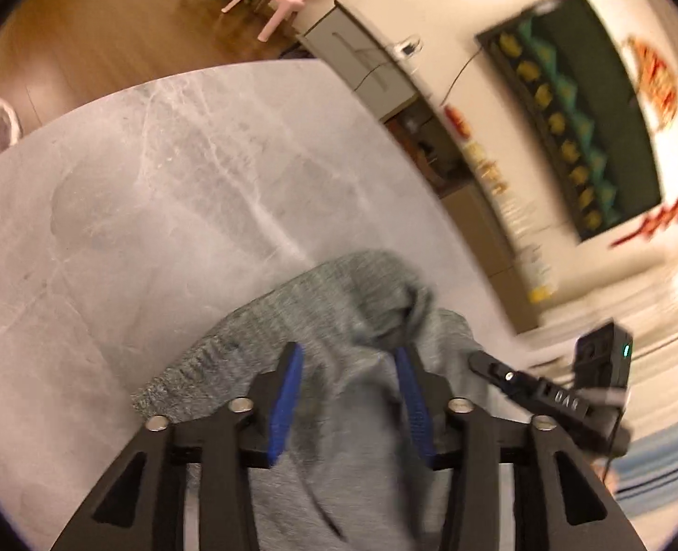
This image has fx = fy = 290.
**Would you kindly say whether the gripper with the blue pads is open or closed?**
It is open.

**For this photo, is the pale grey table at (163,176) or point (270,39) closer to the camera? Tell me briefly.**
The pale grey table at (163,176), I think.

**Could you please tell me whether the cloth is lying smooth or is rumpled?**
The cloth is rumpled, with raised folds.

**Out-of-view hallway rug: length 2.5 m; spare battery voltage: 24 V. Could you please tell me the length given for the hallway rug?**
2.5 m

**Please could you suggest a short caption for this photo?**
Robot gripper over grey cloth on a marbled table

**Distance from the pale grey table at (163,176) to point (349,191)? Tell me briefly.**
roughly 19.0 cm

